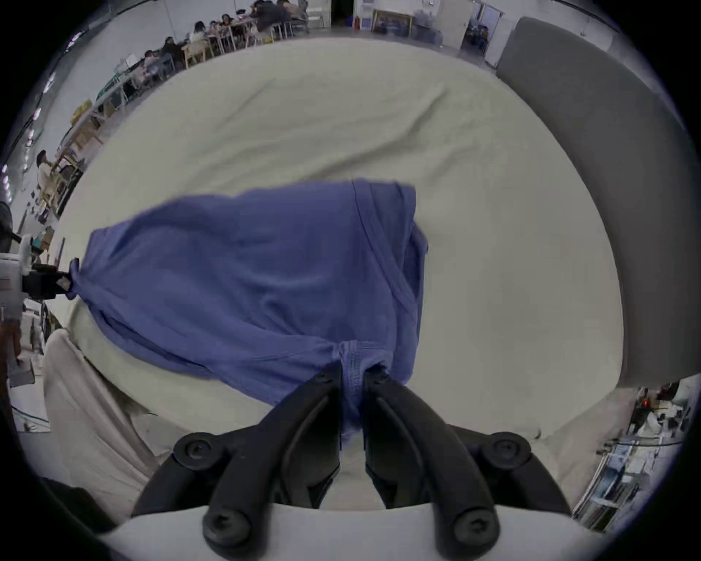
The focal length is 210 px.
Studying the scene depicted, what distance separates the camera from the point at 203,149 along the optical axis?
0.232m

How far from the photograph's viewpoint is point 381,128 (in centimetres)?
24.8

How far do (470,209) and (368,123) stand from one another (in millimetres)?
191

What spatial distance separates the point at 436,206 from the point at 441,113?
0.775ft

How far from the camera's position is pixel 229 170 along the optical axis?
216 mm

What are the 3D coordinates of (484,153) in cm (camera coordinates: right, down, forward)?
(22.0, -21.0, 25.4)

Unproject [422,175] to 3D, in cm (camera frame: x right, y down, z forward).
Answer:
(9.1, -13.2, 23.0)

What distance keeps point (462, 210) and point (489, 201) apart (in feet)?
0.181

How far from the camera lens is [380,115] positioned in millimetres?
259

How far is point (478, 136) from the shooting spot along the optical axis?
0.878 feet

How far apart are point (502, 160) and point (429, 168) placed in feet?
0.564

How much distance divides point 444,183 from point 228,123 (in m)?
0.365

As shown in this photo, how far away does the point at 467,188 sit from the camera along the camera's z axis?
0.231m

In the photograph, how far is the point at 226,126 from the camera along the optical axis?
0.815ft

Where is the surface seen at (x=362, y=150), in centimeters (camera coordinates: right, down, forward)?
(1.5, -16.6, 23.1)

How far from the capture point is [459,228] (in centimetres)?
22.4

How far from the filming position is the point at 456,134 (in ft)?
0.854

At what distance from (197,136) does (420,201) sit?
15.61 inches
